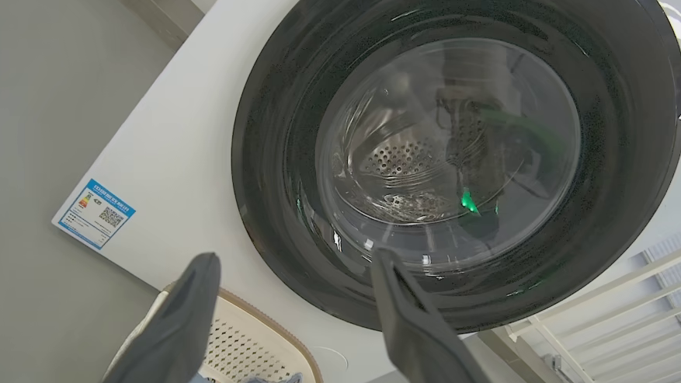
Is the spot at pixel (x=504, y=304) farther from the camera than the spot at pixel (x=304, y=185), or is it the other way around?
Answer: The spot at pixel (x=504, y=304).
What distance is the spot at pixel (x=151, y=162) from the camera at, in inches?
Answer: 16.9 inches.
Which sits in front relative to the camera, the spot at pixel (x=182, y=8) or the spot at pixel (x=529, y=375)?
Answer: The spot at pixel (x=182, y=8).
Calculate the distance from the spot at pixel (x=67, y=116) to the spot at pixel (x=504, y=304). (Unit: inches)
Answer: 29.8 inches.
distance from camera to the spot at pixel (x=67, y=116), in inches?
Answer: 24.8 inches.
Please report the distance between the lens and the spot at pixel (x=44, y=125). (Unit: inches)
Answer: 22.8 inches.
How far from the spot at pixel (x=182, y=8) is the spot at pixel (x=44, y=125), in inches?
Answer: 21.9 inches.
